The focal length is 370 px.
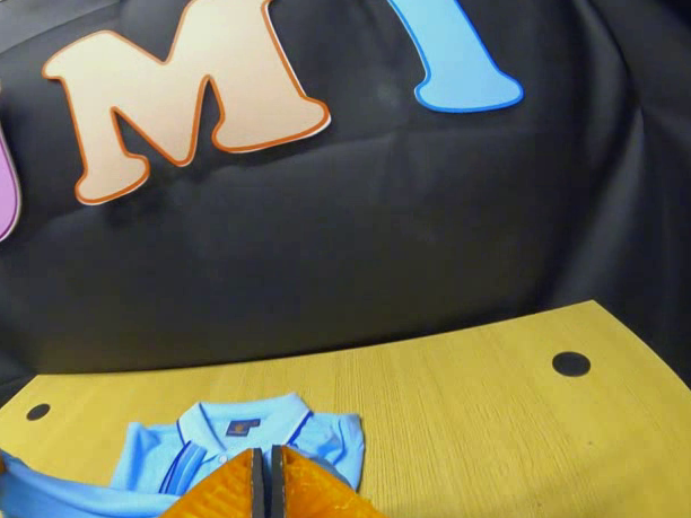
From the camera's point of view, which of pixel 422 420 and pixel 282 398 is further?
pixel 282 398

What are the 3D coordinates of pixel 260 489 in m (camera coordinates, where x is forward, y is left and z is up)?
(0.092, 0.023, -0.084)

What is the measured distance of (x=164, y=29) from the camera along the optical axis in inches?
13.73

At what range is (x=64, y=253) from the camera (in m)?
0.405

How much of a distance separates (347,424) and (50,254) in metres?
0.483

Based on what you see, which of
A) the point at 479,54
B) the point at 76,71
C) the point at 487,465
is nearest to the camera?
the point at 487,465

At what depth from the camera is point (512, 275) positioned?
525 millimetres

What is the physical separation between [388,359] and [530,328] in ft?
0.734

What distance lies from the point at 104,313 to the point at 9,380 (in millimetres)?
363

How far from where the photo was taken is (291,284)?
47.4cm

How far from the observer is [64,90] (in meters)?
0.332

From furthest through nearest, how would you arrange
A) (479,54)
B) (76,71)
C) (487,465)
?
(479,54) > (76,71) > (487,465)

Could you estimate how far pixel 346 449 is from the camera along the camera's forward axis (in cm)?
31.3

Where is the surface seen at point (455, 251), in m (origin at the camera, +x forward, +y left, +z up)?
(0.491, -0.155, 0.015)

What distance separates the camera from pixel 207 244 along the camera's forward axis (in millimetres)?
436

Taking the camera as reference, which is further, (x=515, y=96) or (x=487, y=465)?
(x=515, y=96)

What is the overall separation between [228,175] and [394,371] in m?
0.349

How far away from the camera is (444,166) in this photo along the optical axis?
44.8 cm

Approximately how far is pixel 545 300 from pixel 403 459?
1.371 feet

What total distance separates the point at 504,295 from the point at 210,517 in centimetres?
54.7

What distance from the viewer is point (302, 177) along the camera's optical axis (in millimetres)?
427

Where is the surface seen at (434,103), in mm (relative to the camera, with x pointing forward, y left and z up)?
(422, -125, 229)
